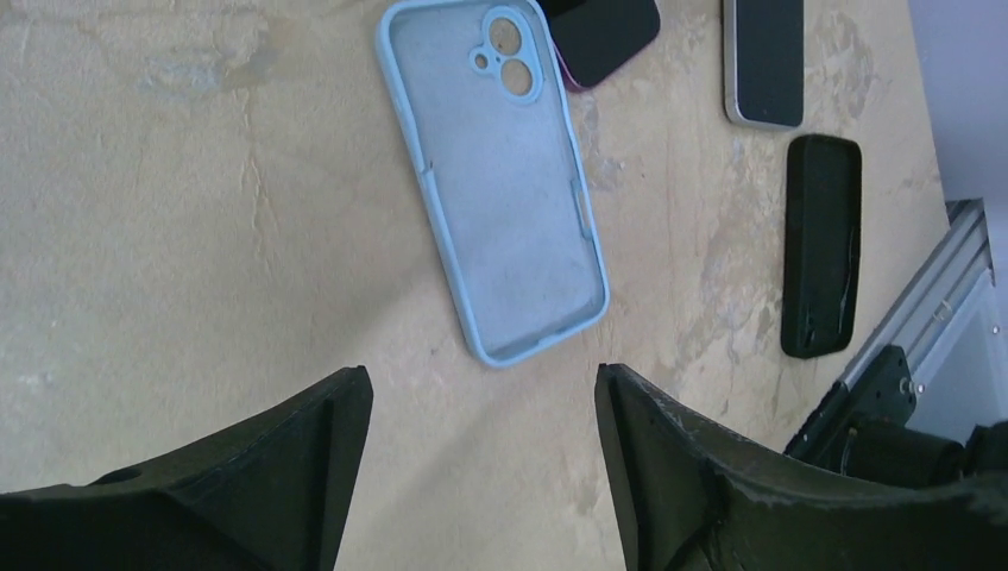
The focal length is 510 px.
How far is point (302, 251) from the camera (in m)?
0.188
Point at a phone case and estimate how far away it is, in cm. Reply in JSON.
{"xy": [491, 143], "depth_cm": 22.1}
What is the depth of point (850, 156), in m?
0.358
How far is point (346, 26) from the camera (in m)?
0.189
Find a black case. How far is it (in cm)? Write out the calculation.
Pixel: (824, 157)
Edge pixels: (818, 356), (826, 135)
Size in the image = √((826 - 818)² + (356 - 135)²) = 221 px
True size ≈ 15.2 cm
Depth = focal length × true size / size in the image = 510 × 15.2 / 221 = 35.1 cm
